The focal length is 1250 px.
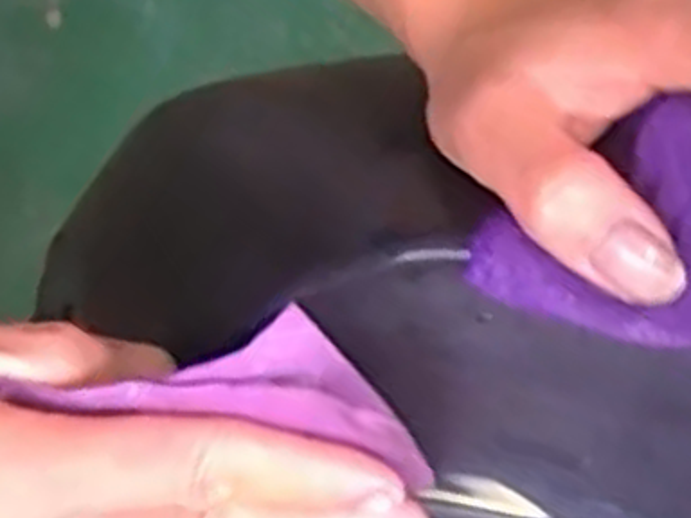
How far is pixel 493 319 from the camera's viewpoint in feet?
0.976

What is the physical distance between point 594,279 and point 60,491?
127mm

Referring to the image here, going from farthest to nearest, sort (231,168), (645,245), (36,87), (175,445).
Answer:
(36,87) → (231,168) → (175,445) → (645,245)

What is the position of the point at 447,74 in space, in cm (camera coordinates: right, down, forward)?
(2.6, -4.6, 31.3)

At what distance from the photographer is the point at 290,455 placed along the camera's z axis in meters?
0.299

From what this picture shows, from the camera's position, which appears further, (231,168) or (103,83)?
(103,83)

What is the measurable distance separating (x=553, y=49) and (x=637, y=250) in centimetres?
5.5

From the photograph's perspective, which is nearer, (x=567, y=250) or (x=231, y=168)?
(x=567, y=250)

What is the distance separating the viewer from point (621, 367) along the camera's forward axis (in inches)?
11.45

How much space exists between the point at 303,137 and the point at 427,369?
0.085 metres

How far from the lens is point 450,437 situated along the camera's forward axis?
326 mm

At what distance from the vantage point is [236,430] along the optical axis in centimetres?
29.5

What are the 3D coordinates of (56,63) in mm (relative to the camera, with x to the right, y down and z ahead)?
(-460, -313, 2049)

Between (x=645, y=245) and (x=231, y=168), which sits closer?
(x=645, y=245)

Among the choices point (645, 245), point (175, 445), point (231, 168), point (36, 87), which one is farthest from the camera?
point (36, 87)

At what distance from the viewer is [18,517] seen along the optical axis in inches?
10.96

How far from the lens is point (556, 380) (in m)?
0.301

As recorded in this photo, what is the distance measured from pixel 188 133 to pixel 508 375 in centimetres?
15.5

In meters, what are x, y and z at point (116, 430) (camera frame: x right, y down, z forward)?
(-0.051, 0.039, 0.286)

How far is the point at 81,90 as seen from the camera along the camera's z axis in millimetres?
2048

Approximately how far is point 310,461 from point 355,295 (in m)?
0.041

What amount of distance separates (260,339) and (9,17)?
1.898 metres

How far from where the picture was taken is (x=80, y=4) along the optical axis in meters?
2.152
